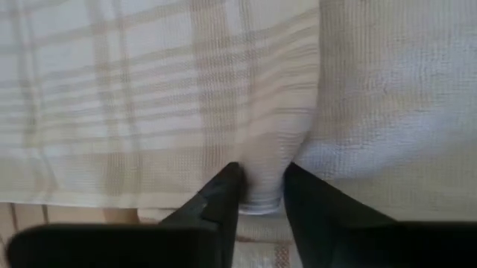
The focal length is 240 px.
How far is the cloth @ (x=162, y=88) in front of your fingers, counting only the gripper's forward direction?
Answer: 2.6 cm
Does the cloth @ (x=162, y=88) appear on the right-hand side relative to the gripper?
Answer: no
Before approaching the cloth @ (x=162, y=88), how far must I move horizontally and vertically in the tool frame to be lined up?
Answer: 4.9 cm left / 3.5 cm up
